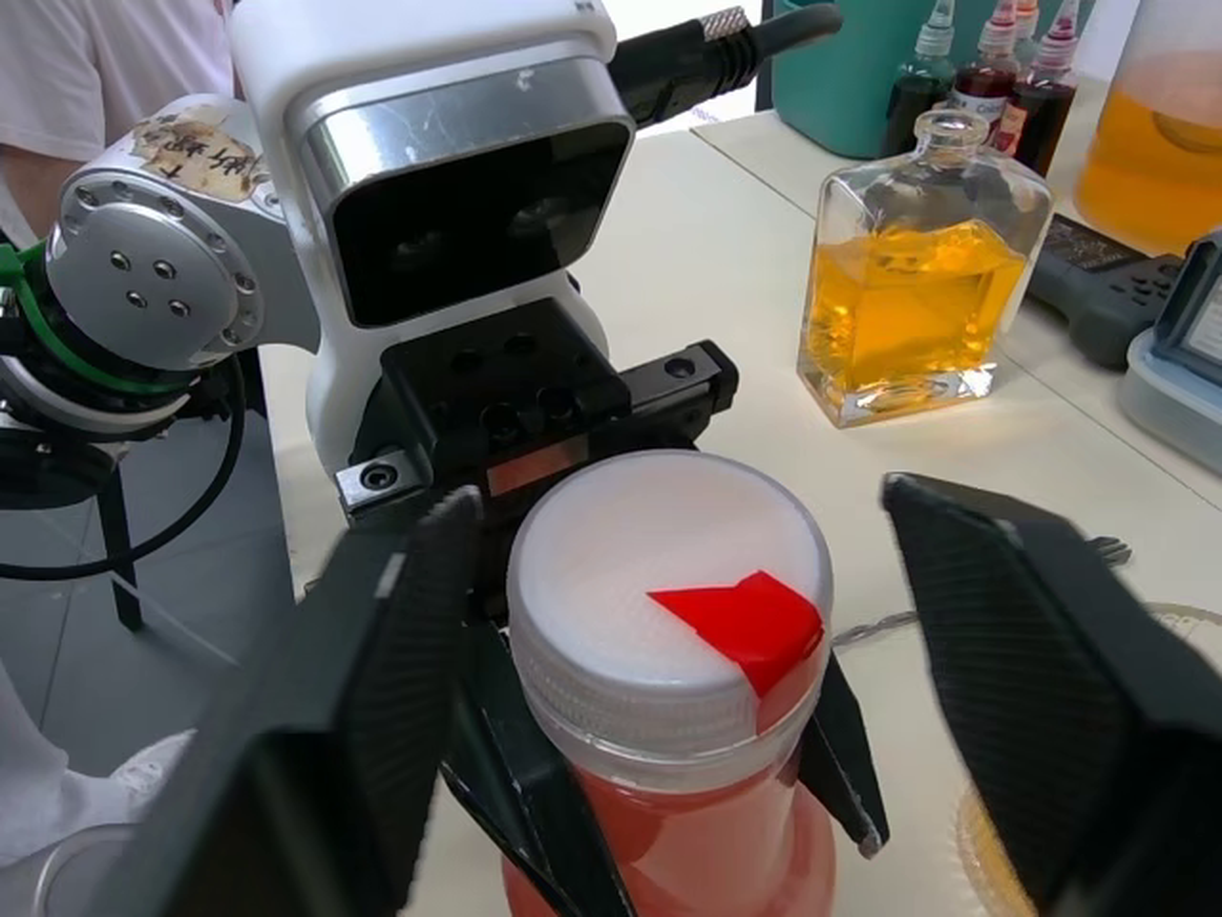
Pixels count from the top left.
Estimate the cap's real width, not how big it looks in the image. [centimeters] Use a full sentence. The physical width of the cap comes out to 3.4 cm.
